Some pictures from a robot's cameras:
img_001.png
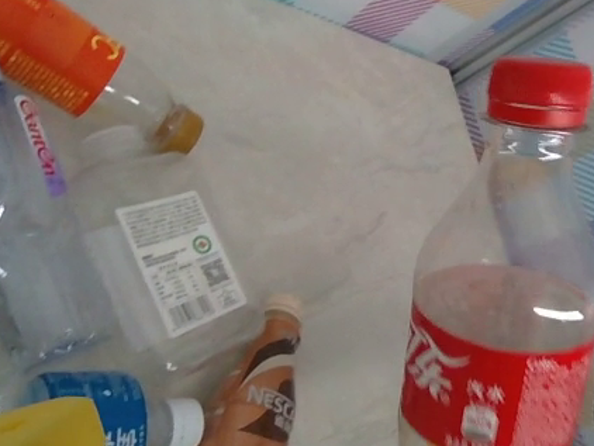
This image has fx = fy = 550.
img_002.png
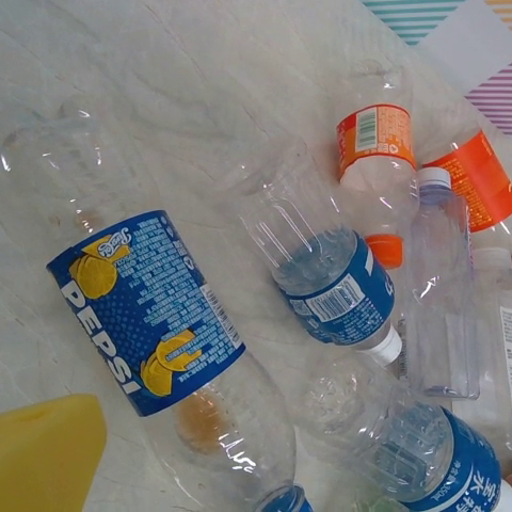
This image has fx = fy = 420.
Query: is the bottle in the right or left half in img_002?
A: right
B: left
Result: B
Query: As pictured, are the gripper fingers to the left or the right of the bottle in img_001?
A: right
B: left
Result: B
